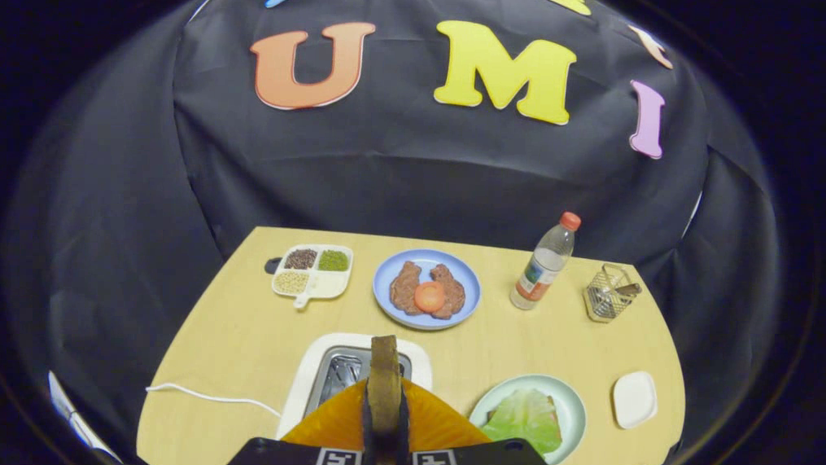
Q: Order the white toaster and the pale green plate at <572, 399> by distance to the camera: which is closest?
A: The white toaster is the nearer one.
Q: need width of the blue plate at <464, 273>
Use cm.
A: Close to 21.0 centimeters.
Q: Measure the white toaster at <320, 367> to the leafy greens at <524, 419>, straight line. Use cm.
A: My estimate is 29.5 centimeters.
Q: Camera-wise, the leafy greens or the blue plate at <464, 273>, which is closer?
A: Going with the leafy greens.
